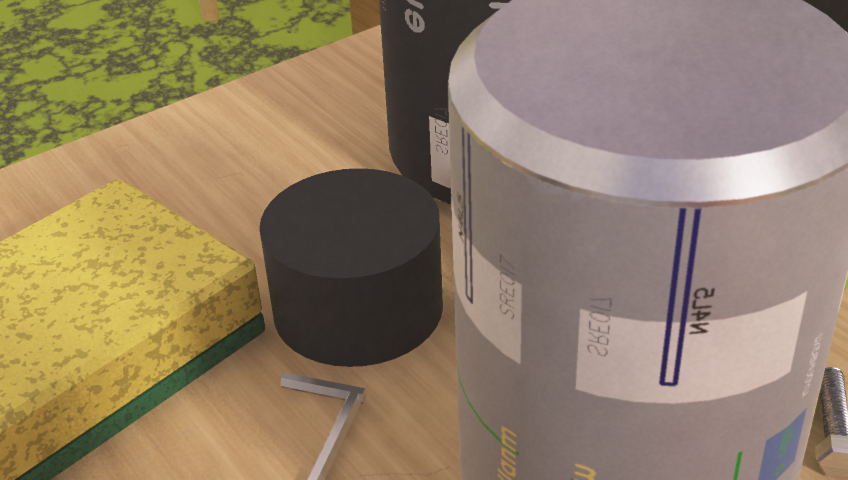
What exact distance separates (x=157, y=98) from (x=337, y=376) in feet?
4.945

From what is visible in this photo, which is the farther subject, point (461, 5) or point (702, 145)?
point (461, 5)

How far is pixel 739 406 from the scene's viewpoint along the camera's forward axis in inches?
7.21

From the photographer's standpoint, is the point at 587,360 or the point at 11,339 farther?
the point at 11,339

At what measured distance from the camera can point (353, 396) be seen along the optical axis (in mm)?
290

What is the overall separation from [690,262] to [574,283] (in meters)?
0.017

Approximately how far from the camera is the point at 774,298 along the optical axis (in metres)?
0.171

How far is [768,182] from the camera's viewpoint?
15.8cm

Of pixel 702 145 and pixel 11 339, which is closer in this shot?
pixel 702 145

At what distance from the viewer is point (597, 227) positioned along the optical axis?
6.40 inches

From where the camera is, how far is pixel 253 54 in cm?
183.3

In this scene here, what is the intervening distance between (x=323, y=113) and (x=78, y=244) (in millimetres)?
116

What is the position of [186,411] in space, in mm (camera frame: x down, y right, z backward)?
(43, -59, -293)

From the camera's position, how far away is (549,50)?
182 millimetres

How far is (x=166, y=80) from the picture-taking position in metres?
1.781

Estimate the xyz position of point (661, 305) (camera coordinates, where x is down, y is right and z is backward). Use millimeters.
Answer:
(9, 34, -168)

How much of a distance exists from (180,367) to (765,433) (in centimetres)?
15.7
